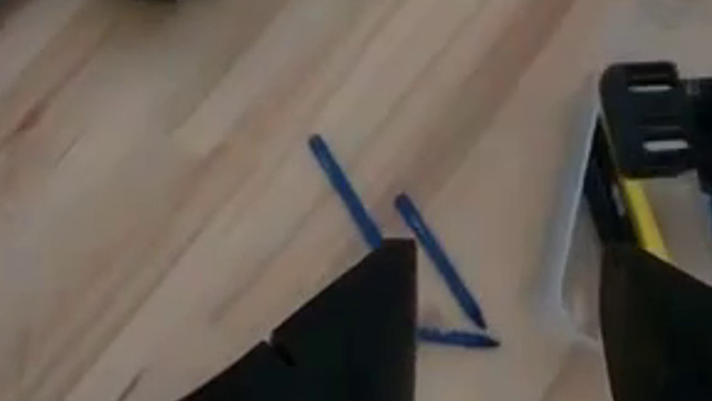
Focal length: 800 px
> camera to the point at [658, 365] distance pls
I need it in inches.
3.2
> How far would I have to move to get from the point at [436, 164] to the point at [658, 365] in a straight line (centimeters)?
39.3
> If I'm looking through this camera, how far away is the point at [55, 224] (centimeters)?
44.8
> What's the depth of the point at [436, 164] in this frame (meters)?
0.473
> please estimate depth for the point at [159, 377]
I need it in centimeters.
43.4
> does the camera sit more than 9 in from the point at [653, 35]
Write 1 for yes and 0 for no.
1
